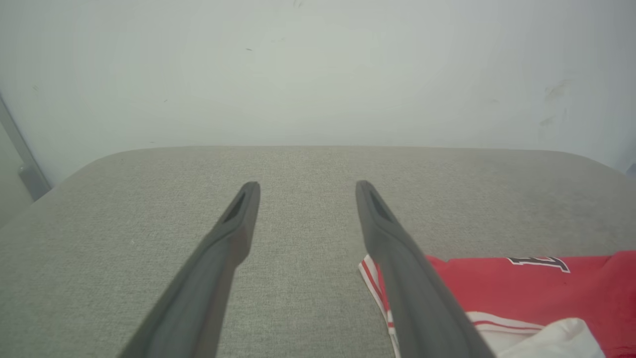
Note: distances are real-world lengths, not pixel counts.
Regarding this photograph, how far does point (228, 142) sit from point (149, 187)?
13.06 inches

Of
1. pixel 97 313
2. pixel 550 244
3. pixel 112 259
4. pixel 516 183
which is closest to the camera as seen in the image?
pixel 97 313

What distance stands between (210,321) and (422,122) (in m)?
0.71

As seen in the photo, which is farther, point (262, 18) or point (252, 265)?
point (262, 18)

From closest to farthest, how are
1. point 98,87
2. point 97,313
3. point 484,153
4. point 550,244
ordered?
point 97,313
point 550,244
point 484,153
point 98,87

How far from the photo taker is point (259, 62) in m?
0.56

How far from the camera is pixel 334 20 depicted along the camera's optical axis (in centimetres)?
53.0

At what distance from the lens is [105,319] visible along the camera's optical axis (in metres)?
0.19

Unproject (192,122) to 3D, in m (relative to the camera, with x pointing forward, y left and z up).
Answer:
(0.628, 0.318, 0.123)

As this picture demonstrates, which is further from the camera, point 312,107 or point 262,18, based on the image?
point 312,107

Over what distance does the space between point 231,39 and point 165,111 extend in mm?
248

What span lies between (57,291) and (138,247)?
7.2cm

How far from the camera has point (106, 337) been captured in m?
0.18

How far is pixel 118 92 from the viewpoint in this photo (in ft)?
1.89

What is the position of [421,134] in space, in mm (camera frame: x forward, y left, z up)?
(691, -300, 103)

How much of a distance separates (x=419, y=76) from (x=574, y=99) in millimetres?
493

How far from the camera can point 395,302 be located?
0.07 meters

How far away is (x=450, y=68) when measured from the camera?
604 mm

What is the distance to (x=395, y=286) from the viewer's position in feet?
0.21

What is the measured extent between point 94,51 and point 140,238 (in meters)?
0.53

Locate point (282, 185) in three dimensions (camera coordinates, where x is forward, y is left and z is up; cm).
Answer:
(35.7, 4.9, -2.2)

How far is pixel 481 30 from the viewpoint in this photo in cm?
56.3

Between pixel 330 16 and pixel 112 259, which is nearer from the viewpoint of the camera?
pixel 112 259
